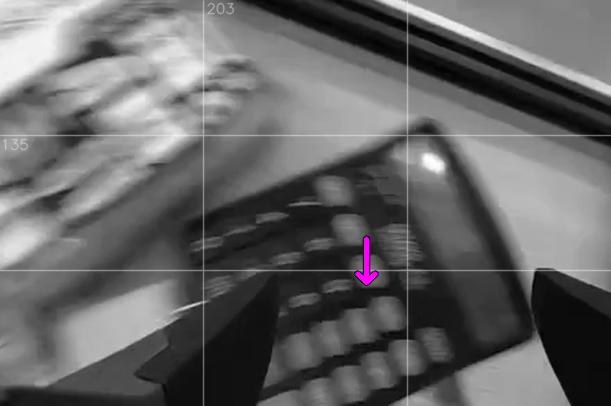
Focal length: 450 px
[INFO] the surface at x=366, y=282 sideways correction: left: 1.1 centimetres
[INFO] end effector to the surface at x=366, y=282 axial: 10.0 centimetres
